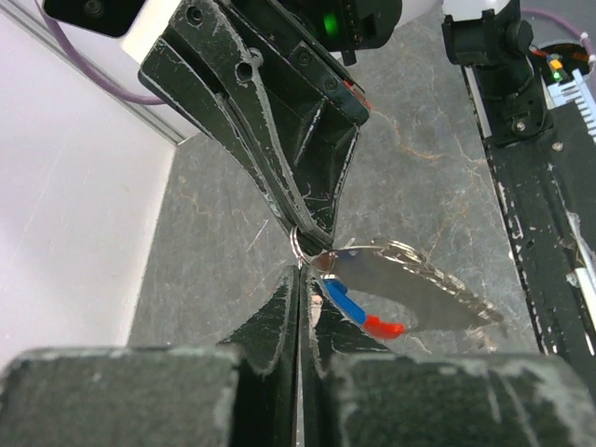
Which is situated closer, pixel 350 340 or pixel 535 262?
pixel 350 340

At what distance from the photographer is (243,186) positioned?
0.811m

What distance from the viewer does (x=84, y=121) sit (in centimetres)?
88.4

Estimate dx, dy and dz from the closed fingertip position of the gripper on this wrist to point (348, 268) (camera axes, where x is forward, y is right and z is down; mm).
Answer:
(16, 20, -1)

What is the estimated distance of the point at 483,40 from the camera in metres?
0.454

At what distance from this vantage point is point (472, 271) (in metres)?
0.473

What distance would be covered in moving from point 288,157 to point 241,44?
52 millimetres

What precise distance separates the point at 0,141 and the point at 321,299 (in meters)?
0.840

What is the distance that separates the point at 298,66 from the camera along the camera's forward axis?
19.1cm

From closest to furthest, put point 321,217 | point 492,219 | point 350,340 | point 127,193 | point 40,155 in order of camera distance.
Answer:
point 350,340
point 321,217
point 492,219
point 40,155
point 127,193

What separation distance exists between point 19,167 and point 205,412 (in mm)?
882

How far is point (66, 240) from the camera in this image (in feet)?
2.562

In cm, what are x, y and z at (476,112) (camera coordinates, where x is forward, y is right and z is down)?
(57.7, 25.8, -16.1)

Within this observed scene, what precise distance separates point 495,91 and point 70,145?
2.635 feet

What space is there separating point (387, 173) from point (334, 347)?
56.1cm

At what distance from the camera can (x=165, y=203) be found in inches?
37.69

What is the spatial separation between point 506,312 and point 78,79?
0.952m

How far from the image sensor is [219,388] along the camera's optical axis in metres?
0.032

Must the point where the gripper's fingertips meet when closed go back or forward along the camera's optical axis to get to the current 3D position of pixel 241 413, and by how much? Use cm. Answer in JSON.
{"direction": "back", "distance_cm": 11.0}

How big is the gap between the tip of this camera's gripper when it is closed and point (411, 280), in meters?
0.058

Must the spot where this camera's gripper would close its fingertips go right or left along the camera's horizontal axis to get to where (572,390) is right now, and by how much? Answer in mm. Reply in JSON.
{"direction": "right", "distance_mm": 21}

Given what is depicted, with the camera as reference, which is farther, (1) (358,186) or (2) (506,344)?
(1) (358,186)

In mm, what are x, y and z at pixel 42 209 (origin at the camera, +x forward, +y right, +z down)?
(759, -480, -25)

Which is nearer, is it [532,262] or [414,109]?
[532,262]

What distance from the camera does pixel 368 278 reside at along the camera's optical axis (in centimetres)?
17.3

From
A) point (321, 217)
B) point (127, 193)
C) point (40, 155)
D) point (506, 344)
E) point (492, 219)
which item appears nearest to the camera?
point (321, 217)

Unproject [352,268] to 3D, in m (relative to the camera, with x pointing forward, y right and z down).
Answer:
(0.166, 0.022, 0.019)
